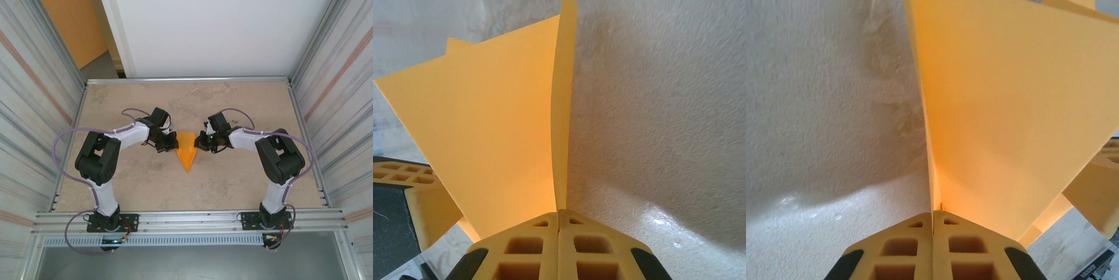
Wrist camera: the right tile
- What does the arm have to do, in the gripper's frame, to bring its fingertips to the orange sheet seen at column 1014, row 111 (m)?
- right 0.033 metres; up 0.042 metres; forward 0.017 metres
